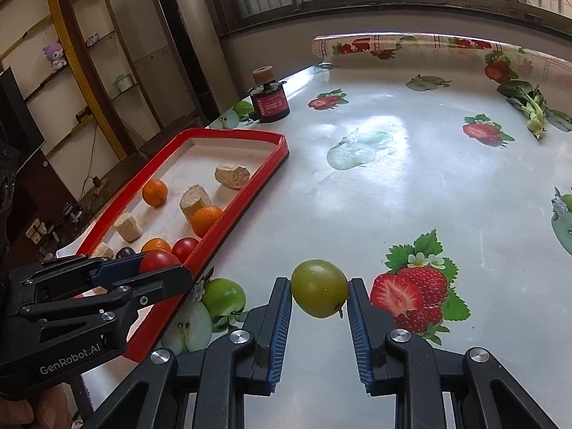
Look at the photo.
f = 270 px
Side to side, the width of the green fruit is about 1.0 inches.
